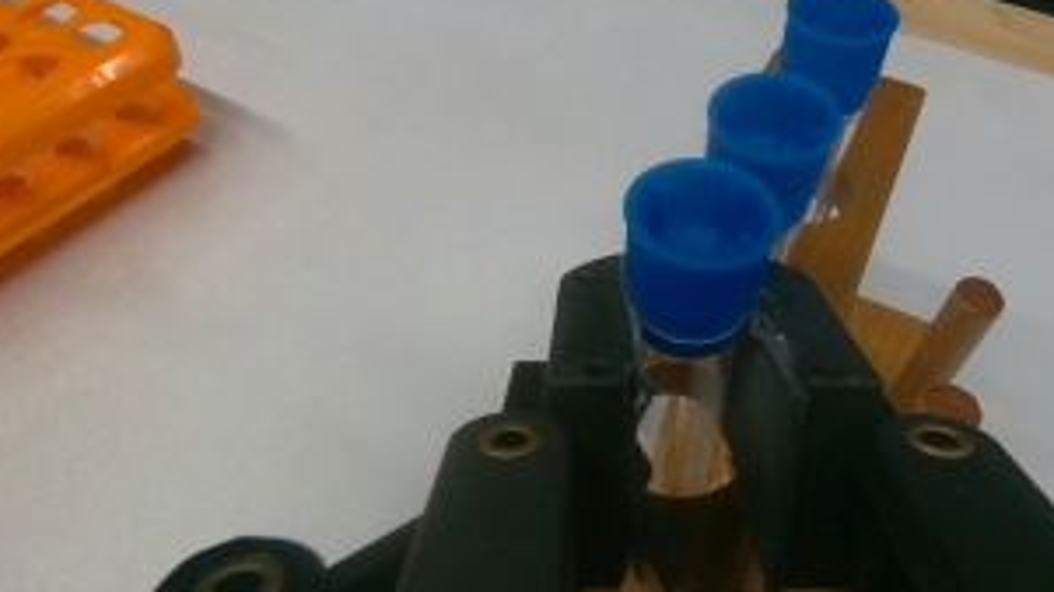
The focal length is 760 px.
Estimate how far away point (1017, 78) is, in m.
0.32
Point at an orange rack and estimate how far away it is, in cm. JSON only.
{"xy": [26, 99], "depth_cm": 21.3}
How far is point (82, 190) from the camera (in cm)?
23.5
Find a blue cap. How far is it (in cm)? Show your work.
Location: (772, 117)
Endpoints: (747, 167), (818, 89)
Size in the image = √((818 - 747)² + (167 - 89)²) = 105 px
Real size ≈ 1.1 cm
Distance = focal length · real size / size in the image = 760 · 1.1 / 105 = 8.0 cm
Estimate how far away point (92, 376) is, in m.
0.21
